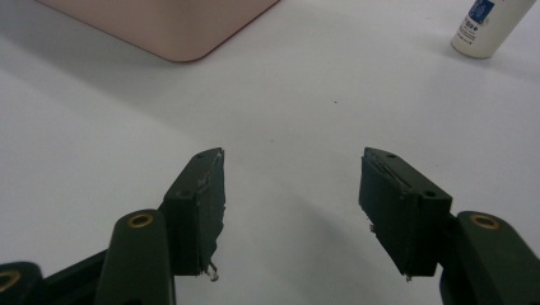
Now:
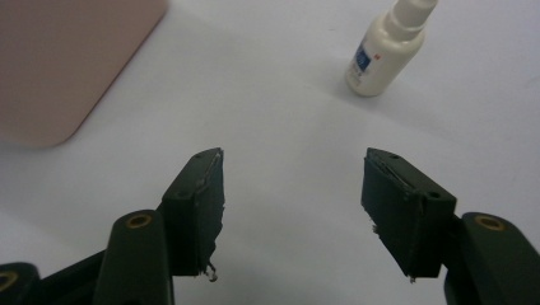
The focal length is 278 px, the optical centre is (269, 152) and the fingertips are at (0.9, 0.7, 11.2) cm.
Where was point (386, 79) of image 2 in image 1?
[504, 31]
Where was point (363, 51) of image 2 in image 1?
[484, 0]
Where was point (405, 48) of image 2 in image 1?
out of view
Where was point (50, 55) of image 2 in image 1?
out of view
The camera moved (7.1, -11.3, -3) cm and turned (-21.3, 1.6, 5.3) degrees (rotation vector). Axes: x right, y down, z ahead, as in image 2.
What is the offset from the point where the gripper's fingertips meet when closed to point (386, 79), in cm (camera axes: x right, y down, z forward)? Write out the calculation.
Same point in image 1: (504, 31)
Lens distortion: small
Corrected for the turn = (504, 31) rotated by (21.3, -1.6, -5.3) degrees = (539, -149)
Shift in y = -149 − 79 = -228 px
Pixels from centre = -149 − 152 = -301 px
Depth = (focal length × move down − pixels from centre × move ahead) ÷ shift = (278 × (-11.3) − (-301) × (-3)) ÷ (-228) = (-3141.4 − 903) ÷ (-228) = -4044.4 ÷ (-228) = 17.7 cm
Right of the camera = (x − centre x) × depth ÷ focal length = (386 − 269) × 17.7 ÷ 278 = 7.4 cm
Down from the camera = (y − centre y) × depth ÷ focal length = (79 − 152) × 17.7 ÷ 278 = -4.6 cm
From the fingertips = (right, down, depth) − fingertips = (7.4, -4.6, 17.7) − (0.9, 0.7, 11.2) = (6.5, -5.3, 6.5) cm
If I closed now, would that point be between the fingertips? no
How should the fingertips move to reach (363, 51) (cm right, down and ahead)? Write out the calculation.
Same point in image 1: (484, 0)
Lens distortion: small
Corrected for the turn = (484, 0) rotated by (21.3, -1.6, -5.3) degrees = (524, -202)
Shift in y = -202 − 51 = -253 px
Pixels from centre = -202 − 152 = -354 px
Depth = (focal length × move down − pixels from centre × move ahead) ÷ shift = (278 × (-11.3) − (-354) × (-3)) ÷ (-253) = (-3141.4 − 1062) ÷ (-253) = -4203.4 ÷ (-253) = 16.6 cm
Right of the camera = (x − centre x) × depth ÷ focal length = (363 − 269) × 16.6 ÷ 278 = 5.6 cm
Down from the camera = (y − centre y) × depth ÷ focal length = (51 − 152) × 16.6 ÷ 278 = -6.0 cm
From the fingertips = (right, down, depth) − fingertips = (5.6, -6.0, 16.6) − (0.9, 0.7, 11.2) = (4.7, -6.7, 5.4) cm
If I closed now, would that point be between the fingertips? no
